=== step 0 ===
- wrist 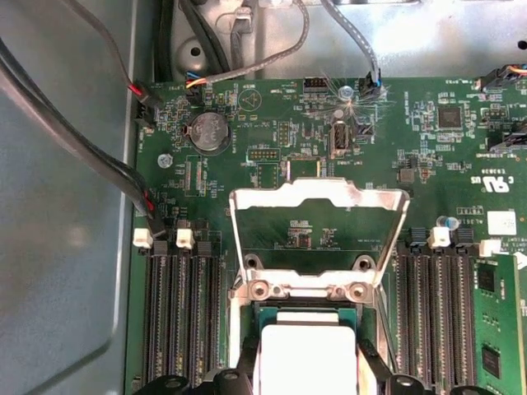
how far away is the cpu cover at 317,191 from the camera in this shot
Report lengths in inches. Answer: The cpu cover at 317,191 is at a depth of 4.3 inches.
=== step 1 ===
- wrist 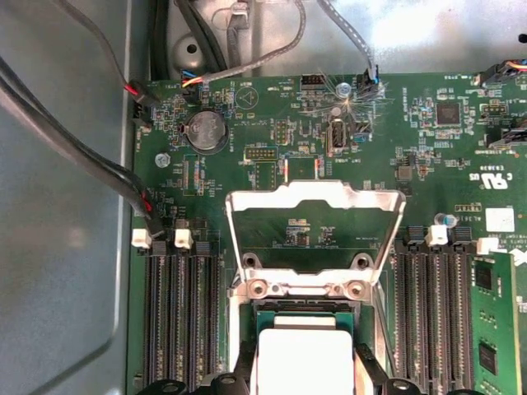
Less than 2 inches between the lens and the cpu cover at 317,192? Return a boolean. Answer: False
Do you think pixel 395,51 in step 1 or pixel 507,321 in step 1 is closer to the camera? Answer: Comparing pixel 395,51 in step 1 and pixel 507,321 in step 1, the smaller distance from the camera belongs to pixel 507,321 in step 1.
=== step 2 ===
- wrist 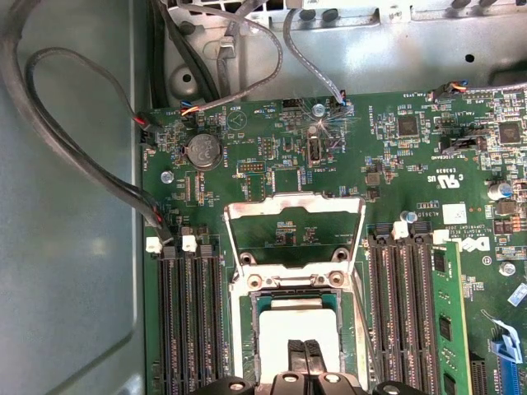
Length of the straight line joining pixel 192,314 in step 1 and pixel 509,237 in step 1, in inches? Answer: distance from pixel 192,314 in step 1 to pixel 509,237 in step 1 is roughly 6.3 inches
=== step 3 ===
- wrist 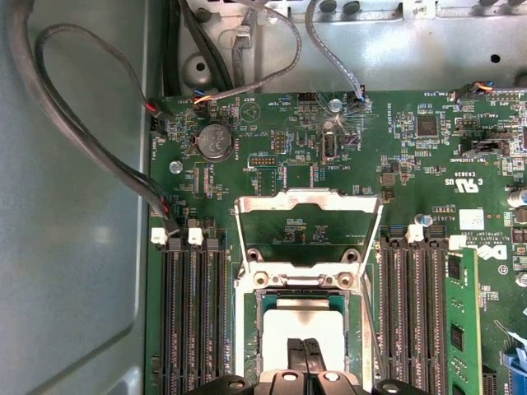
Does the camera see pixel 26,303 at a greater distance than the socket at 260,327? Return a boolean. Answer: False
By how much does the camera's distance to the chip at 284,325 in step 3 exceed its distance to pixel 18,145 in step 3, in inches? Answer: The camera's distance to the chip at 284,325 in step 3 is greater than its distance to pixel 18,145 in step 3 by 2.8 inches.
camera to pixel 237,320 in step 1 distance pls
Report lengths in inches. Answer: Looking through the camera, pixel 237,320 in step 1 is about 6.4 inches away.
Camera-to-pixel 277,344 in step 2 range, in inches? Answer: From the lens, pixel 277,344 in step 2 is about 7.1 inches away.
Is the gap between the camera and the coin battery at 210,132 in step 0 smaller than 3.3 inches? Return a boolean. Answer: False
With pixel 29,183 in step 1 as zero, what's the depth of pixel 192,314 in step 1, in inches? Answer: Subtracting the depth of pixel 29,183 in step 1 from that of pixel 192,314 in step 1 gives 2.2 inches.
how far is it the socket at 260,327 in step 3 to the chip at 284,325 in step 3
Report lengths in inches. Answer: The socket at 260,327 in step 3 and the chip at 284,325 in step 3 are 0.6 inches apart.
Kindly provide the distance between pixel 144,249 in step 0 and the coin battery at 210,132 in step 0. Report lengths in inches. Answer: Measured in 3D, the distance from pixel 144,249 in step 0 to the coin battery at 210,132 in step 0 is 2.6 inches.
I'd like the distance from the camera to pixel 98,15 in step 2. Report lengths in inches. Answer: Pixel 98,15 in step 2 lies at roughly 6.5 inches from the camera.
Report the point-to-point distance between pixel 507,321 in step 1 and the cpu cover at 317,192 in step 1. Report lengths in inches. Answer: The distance separating pixel 507,321 in step 1 and the cpu cover at 317,192 in step 1 is roughly 3.7 inches.
